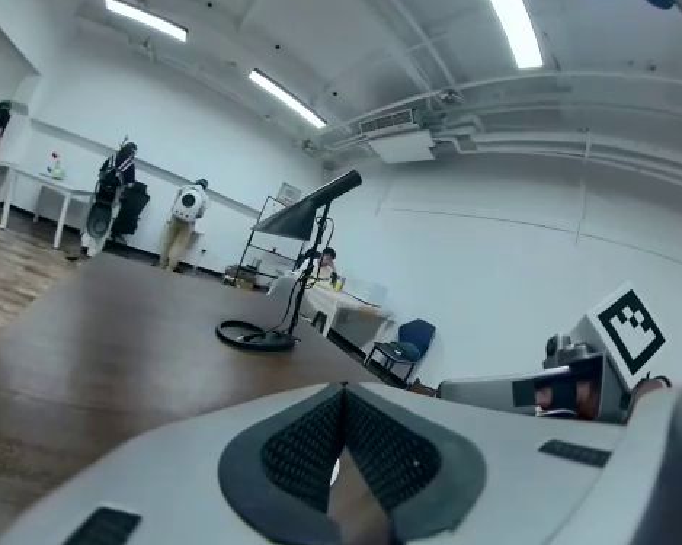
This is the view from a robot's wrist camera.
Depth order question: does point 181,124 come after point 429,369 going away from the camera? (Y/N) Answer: Y
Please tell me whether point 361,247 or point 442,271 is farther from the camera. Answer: point 361,247
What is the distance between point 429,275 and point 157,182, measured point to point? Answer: roughly 4.22 m
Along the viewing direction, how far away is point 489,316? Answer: roughly 1.87 m
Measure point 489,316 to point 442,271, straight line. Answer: roughly 0.71 m
